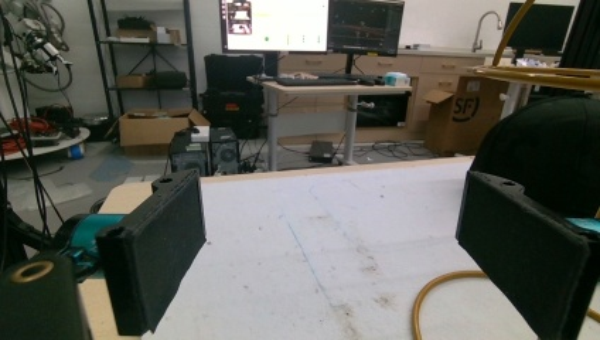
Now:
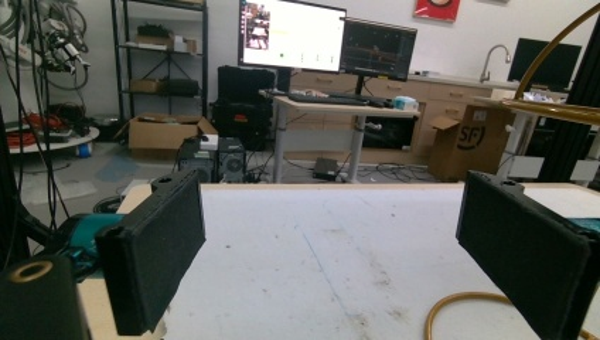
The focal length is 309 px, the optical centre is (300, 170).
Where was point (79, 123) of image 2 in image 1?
[68, 125]
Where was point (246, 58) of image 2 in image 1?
[231, 45]
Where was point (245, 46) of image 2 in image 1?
[228, 32]
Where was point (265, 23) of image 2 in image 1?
[246, 6]
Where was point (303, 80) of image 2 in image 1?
[291, 63]
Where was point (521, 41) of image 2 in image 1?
[512, 6]
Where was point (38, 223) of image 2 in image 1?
[32, 229]
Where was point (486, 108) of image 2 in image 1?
[478, 78]
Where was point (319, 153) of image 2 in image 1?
[313, 136]
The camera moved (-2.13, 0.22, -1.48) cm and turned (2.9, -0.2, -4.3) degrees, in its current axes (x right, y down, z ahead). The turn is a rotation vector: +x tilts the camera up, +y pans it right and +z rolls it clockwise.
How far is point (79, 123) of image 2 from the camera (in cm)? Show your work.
In image 1: (68, 125)
Lens distortion: small
Without the rotation = (68, 125) rotated by (-2.9, 0.2, 4.3) degrees = (75, 124)
Shift in x = 75 − 79 = -4 px, too small to triangulate
Depth ≈ 253.2 cm
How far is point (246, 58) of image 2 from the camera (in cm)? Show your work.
In image 1: (231, 45)
Lens distortion: small
Without the rotation = (231, 45) rotated by (-2.9, 0.2, 4.3) degrees = (242, 58)
Shift in x = 242 − 246 = -4 px, too small to triangulate
Depth ≈ 168.4 cm
